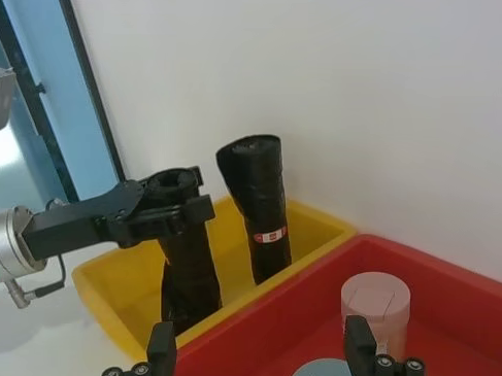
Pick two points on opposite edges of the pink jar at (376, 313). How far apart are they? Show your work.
Physical span ≈ 4.7 cm
Endpoints: (341, 308), (409, 318)
Span in pixels = √((409 − 341)² + (318 − 308)²) = 69 px
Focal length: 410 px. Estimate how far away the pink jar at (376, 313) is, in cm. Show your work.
Depth = focal length × physical span ÷ span in pixels = 410 × 4.7 ÷ 69 = 27.9 cm
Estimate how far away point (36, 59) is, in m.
1.230
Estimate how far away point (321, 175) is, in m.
0.411
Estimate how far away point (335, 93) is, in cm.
35.3
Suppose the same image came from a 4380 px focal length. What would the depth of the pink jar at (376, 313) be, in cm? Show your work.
Depth = focal length × physical span ÷ span in pixels = 4380 × 4.7 ÷ 69 = 298.3 cm
